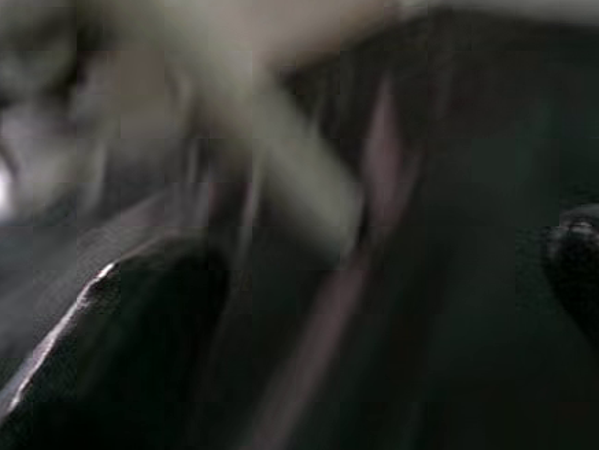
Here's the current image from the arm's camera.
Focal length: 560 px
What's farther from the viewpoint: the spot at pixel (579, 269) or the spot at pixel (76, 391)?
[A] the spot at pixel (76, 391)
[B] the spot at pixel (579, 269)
[B]
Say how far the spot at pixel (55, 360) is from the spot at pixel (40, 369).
3 mm
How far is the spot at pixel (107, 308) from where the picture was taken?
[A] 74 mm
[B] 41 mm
[A]
